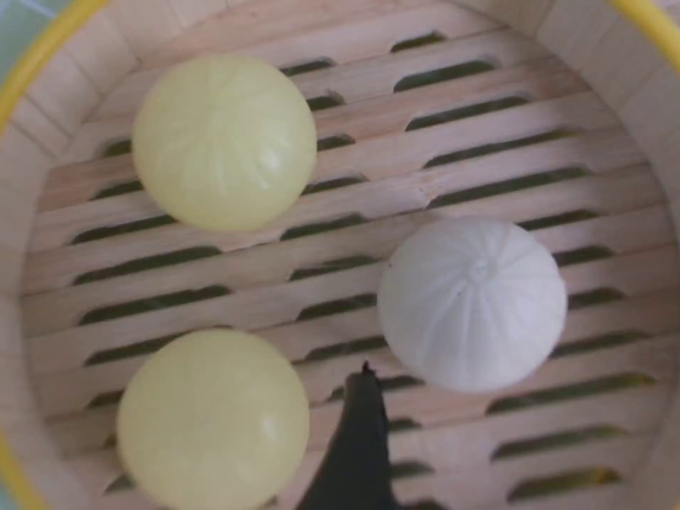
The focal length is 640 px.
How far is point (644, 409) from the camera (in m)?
0.19
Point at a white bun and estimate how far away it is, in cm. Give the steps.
Position in the image: (472, 304)
Opposite edges: (377, 305), (567, 305)
Apparent size = 567 - 377 = 190 px
Physical size ≈ 5.0 cm
Distance from the camera = focal length × physical size / apparent size = 640 × 5.0 / 190 = 16.8 cm
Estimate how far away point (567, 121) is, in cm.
20.7
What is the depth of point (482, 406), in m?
0.20
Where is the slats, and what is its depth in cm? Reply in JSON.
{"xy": [316, 247], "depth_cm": 21.3}
